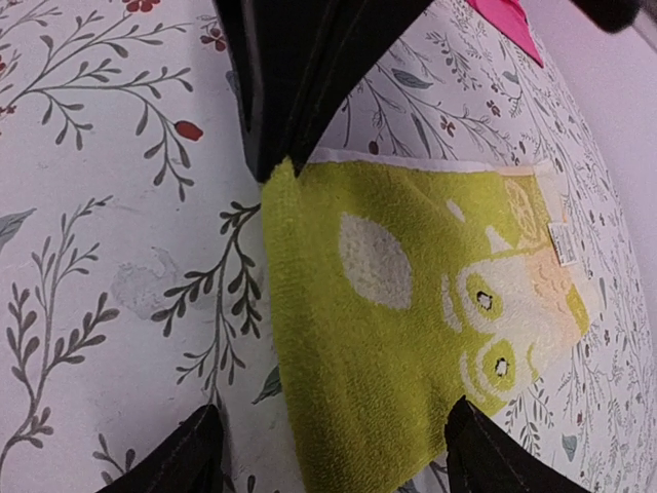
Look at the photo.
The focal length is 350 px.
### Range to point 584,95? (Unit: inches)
About 16.6 in.

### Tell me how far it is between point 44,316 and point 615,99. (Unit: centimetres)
About 65.2 cm.

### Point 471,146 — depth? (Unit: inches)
About 8.1 in.

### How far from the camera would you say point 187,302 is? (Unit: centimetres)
About 10.3 cm.

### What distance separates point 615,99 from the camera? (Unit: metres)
About 0.381 m.

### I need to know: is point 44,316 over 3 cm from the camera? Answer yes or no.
Yes.

